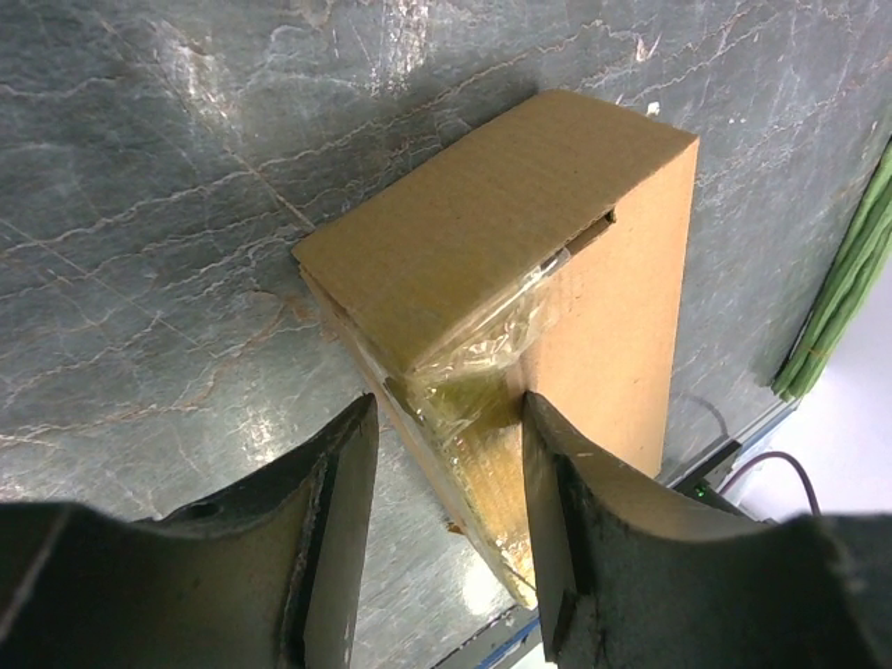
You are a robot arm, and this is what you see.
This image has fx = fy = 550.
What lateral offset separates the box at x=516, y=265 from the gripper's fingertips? 1.5 cm right
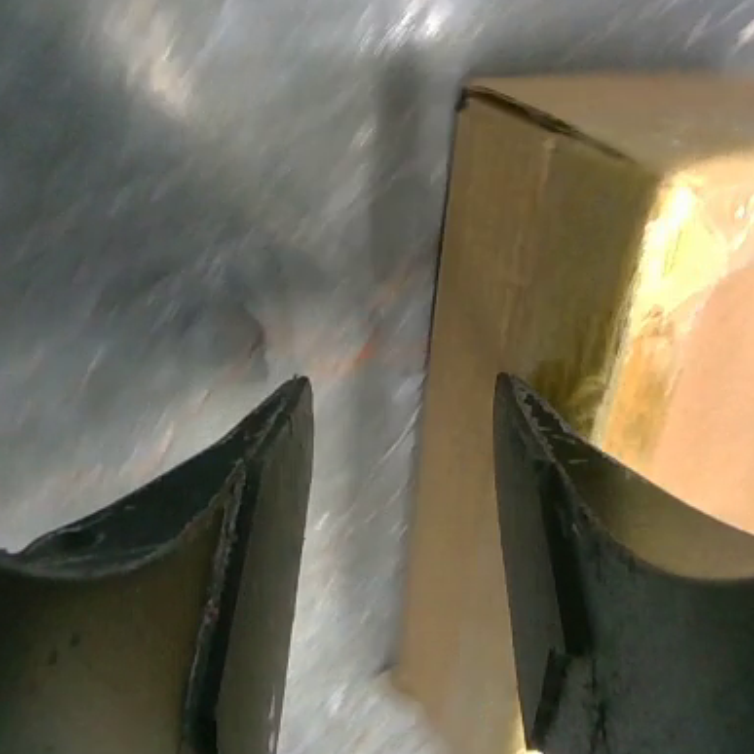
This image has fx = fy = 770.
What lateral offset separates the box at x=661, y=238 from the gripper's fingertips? 4.2 cm right
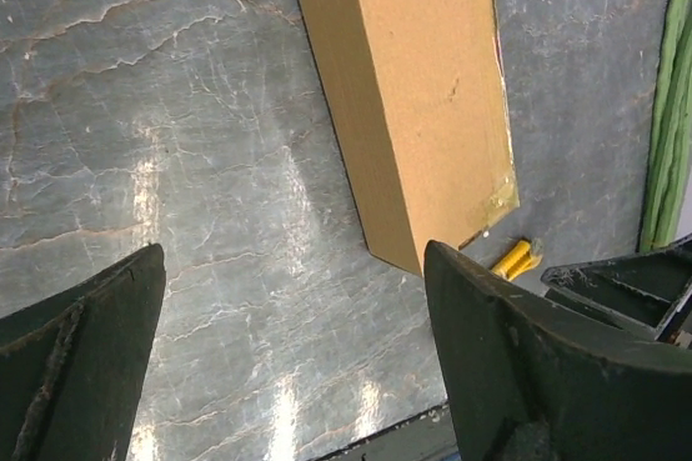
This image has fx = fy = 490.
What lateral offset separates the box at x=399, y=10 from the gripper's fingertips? 5.1 cm right
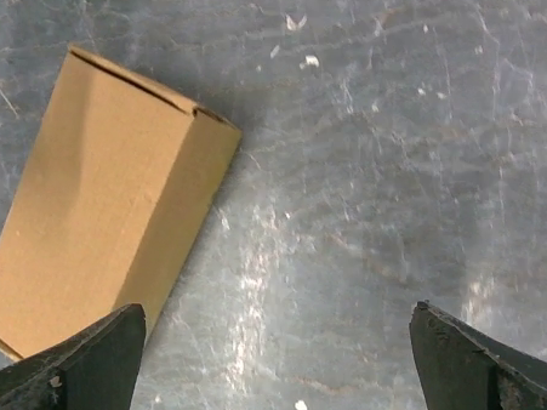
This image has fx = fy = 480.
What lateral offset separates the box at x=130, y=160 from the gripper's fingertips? 7.6 cm left
